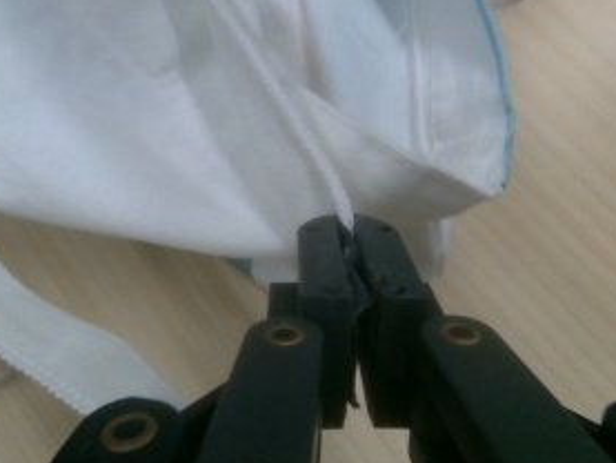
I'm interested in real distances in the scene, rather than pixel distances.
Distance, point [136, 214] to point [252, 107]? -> Approx. 4.1 centimetres
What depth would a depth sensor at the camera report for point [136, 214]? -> Approx. 12.4 centimetres
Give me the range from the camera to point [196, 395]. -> Approx. 15.8 centimetres
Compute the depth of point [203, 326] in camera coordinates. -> Approx. 16.5 centimetres
